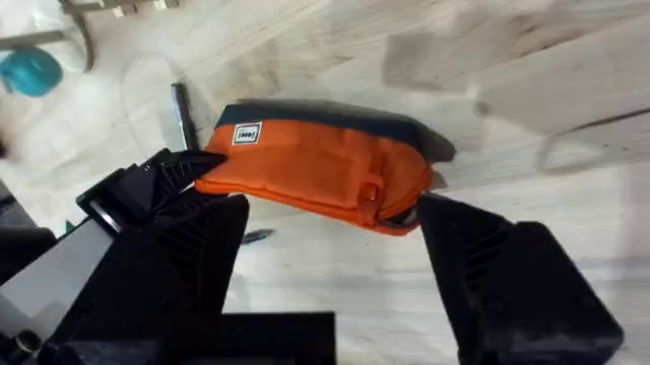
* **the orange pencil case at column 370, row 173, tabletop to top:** 96 mm
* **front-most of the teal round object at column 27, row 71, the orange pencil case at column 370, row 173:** the orange pencil case
